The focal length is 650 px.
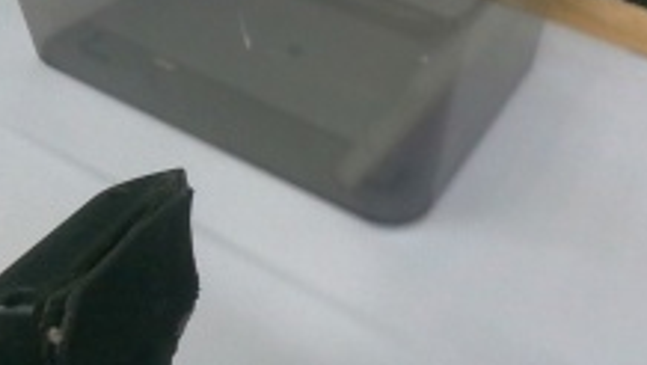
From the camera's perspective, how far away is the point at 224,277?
251 mm

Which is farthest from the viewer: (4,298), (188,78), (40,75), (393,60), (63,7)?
(40,75)

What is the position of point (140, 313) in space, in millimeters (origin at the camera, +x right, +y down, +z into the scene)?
(-21, 15, 80)

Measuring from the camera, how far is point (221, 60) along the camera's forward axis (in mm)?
259

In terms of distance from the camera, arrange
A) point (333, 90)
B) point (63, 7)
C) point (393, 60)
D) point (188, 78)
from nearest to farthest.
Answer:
1. point (393, 60)
2. point (333, 90)
3. point (188, 78)
4. point (63, 7)

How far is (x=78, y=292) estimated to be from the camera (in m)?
0.067

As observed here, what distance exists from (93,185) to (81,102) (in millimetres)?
58

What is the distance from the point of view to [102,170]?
290 mm

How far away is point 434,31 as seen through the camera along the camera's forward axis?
0.201 metres

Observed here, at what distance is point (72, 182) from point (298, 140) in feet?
0.326

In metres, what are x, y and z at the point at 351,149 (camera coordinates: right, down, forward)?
(0.011, -0.013, 0.248)

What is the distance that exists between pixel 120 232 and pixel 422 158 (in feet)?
0.594

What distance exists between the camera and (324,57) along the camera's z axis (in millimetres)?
226

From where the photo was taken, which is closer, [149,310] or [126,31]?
[149,310]

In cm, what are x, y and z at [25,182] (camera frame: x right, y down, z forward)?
(-12.4, 0.0, 28.4)

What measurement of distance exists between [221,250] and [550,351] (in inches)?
5.16

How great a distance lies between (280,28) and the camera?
0.750 ft

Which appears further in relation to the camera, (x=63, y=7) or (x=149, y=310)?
(x=63, y=7)

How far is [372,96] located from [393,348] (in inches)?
3.55

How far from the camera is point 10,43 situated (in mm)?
353

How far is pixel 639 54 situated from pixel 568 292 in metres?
0.191

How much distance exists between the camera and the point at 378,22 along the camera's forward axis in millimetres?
204
